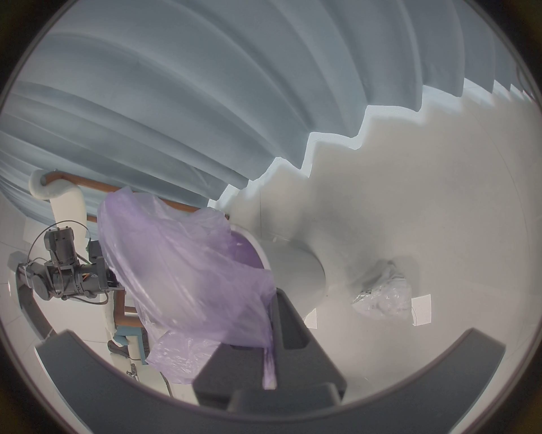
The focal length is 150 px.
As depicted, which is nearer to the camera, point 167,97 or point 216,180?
point 167,97

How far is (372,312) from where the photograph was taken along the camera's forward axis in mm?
219

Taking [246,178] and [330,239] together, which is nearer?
[330,239]

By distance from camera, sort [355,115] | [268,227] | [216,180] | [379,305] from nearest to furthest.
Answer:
[379,305]
[355,115]
[268,227]
[216,180]

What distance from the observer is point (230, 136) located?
0.376 metres

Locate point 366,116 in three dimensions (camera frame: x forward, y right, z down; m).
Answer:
(0.325, 0.284, -0.295)

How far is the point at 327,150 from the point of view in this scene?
39.9 centimetres

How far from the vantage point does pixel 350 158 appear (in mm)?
349

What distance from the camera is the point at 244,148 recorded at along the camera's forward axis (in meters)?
0.423

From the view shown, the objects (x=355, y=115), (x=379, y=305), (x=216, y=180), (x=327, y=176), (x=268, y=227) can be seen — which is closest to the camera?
(x=379, y=305)

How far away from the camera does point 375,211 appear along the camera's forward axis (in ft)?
0.955

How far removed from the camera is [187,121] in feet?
0.957

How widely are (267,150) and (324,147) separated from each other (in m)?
0.189

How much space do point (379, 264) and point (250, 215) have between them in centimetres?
44.7

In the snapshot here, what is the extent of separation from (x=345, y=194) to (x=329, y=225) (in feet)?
0.299

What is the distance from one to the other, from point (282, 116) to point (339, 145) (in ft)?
0.617

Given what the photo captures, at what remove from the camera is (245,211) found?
583mm

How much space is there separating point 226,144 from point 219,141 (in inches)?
0.89

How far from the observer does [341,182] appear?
358 mm

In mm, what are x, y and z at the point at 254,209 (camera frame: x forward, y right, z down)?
(553, -60, -31)

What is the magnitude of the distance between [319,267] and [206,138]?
0.449 m

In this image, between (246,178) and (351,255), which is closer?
(351,255)

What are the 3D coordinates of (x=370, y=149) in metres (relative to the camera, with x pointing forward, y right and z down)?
(0.314, 0.265, -0.178)
